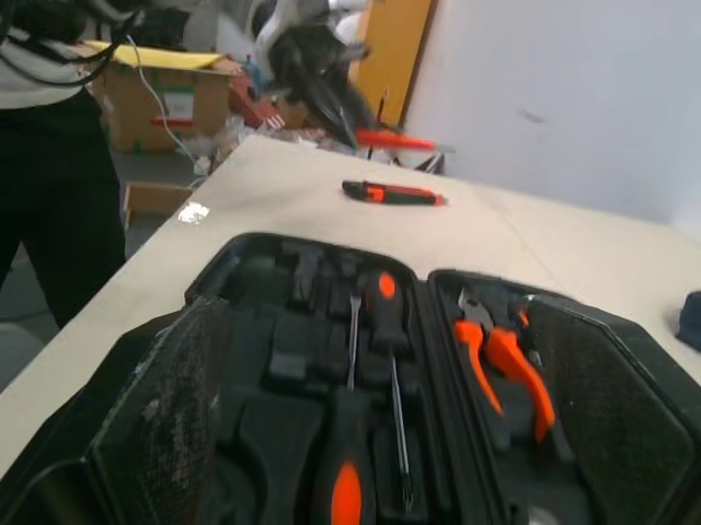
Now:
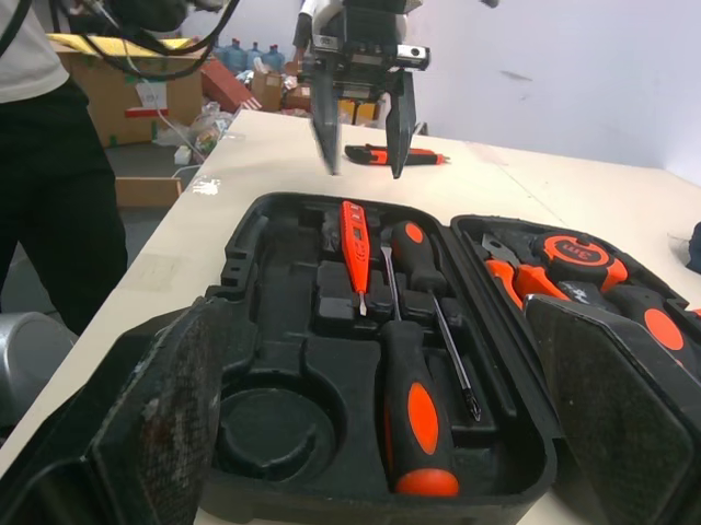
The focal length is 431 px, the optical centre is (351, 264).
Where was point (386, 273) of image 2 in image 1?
[349, 329]
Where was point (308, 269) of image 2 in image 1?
[271, 318]
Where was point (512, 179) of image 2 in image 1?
[510, 228]
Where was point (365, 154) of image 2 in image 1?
[361, 191]
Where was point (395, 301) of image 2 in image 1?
[352, 361]
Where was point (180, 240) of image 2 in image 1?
[152, 272]
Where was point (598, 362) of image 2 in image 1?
on the gripper
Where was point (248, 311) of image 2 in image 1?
hidden
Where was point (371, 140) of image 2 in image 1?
[374, 175]
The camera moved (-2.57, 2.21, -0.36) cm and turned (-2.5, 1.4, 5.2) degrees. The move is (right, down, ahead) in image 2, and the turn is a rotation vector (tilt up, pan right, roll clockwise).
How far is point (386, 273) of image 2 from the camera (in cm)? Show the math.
Same point in image 1: (349, 329)
Lens distortion: small
Without the rotation = (349, 329) rotated by (2.5, -1.4, -5.2) degrees = (344, 310)
Shift in x = 344 - 386 = -42 px
Pixels from centre = 344 - 351 = -7 px
Depth = (focal length * move right - pixels from centre * move ahead) / shift = (431 * (-2.57) - (-7) * (-0.36)) / (-42) = (-1107.67 - 2.52) / (-42) = -1110.19 / (-42) = 26.4 cm
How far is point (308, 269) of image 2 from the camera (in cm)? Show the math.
Same point in image 1: (271, 318)
Lens distortion: small
Without the rotation = (271, 318) rotated by (2.5, -1.4, -5.2) degrees = (265, 307)
Shift in x = 265 - 308 = -43 px
Pixels from centre = 265 - 351 = -86 px
Depth = (focal length * move right - pixels from centre * move ahead) / shift = (431 * (-2.57) - (-86) * (-0.36)) / (-43) = (-1107.67 - 30.96) / (-43) = -1138.63 / (-43) = 26.5 cm
